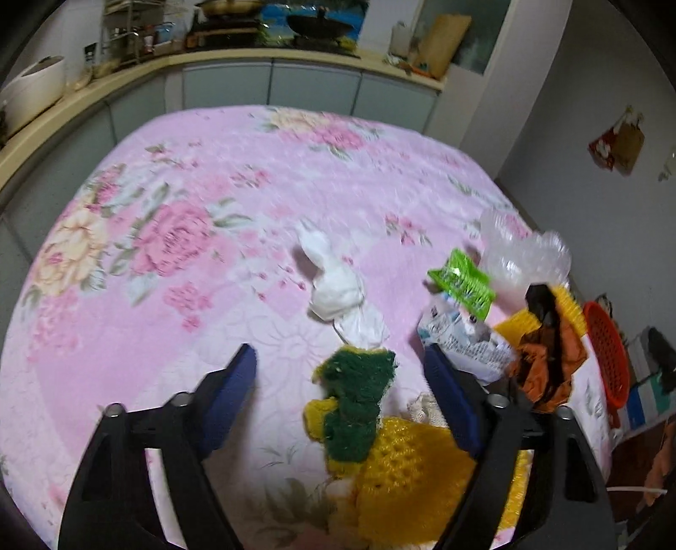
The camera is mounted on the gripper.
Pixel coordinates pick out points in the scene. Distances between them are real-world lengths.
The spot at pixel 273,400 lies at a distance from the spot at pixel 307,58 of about 109.8 centimetres.
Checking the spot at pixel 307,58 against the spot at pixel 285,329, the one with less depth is the spot at pixel 285,329.
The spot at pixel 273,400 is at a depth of 13.2 centimetres.
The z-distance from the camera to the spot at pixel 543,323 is 12.7 centimetres.
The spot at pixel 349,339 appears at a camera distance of 16.3 centimetres.
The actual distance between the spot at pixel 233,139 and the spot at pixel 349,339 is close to 28.9 centimetres.
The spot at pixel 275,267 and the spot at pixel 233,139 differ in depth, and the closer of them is the spot at pixel 275,267.
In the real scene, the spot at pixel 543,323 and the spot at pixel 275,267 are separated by 19.1 centimetres, point to point.
